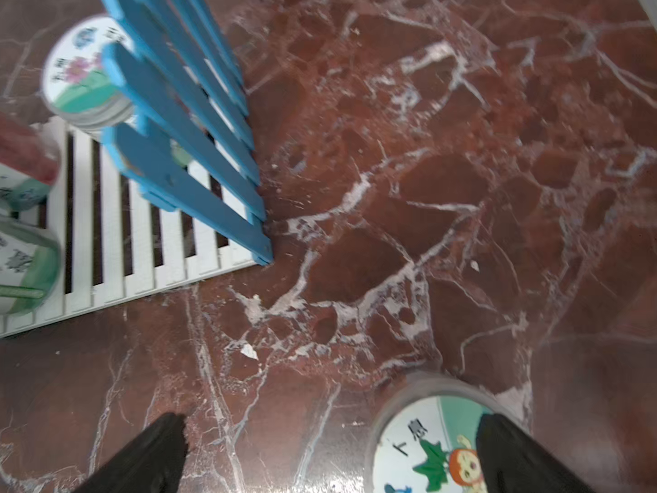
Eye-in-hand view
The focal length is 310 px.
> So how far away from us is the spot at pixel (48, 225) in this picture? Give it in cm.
The distance between the lens and the spot at pixel (48, 225) is 31.0cm.
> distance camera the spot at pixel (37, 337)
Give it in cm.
The z-distance from the camera to the spot at pixel (37, 337) is 30.2cm.
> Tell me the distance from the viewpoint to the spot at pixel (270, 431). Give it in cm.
In camera coordinates, the spot at pixel (270, 431) has a depth of 24.3cm.
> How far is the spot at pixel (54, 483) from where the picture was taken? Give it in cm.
Relative to the camera, the spot at pixel (54, 483) sits at a depth of 26.4cm.
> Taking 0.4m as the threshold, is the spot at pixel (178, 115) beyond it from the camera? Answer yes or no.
No
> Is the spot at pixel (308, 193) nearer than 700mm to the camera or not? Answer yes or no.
Yes
